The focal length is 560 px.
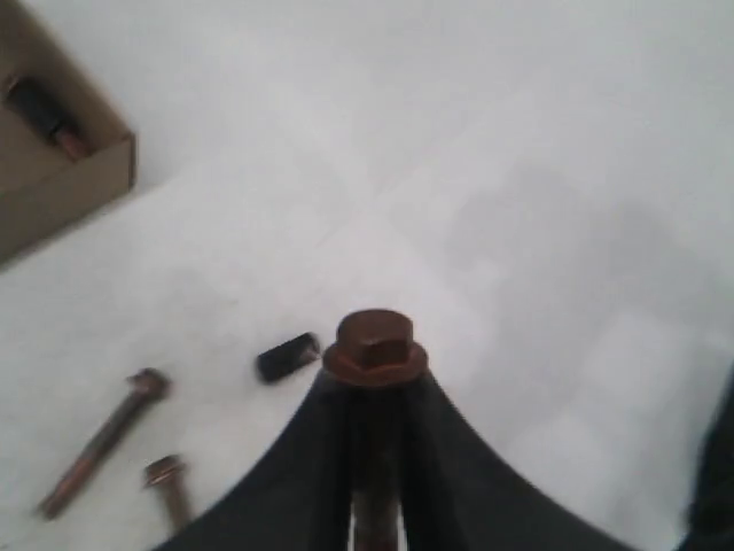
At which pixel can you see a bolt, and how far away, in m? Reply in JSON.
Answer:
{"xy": [375, 342], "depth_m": 0.100}

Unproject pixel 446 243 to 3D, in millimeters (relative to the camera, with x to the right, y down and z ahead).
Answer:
(61, -6, 440)

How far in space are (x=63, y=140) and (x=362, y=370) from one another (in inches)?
12.41

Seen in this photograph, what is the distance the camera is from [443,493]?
72 millimetres

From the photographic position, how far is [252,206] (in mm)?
389

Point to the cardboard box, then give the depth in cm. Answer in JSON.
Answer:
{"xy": [69, 185], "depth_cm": 31.1}

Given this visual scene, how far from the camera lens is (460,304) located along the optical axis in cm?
41.7

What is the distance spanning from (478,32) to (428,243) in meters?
0.282

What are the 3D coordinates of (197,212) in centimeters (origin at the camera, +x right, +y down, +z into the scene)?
(-11.1, -2.5, 37.1)

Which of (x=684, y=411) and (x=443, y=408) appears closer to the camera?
(x=443, y=408)

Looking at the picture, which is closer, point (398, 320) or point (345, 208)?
point (398, 320)

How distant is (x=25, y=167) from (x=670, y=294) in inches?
20.25

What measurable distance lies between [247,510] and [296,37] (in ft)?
1.545

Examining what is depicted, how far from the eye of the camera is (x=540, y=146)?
543 millimetres

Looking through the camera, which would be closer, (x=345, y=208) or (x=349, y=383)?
(x=349, y=383)

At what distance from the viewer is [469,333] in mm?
408

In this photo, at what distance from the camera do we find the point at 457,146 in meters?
0.498

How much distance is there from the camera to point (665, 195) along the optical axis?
0.586 meters

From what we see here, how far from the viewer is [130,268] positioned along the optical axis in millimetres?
335
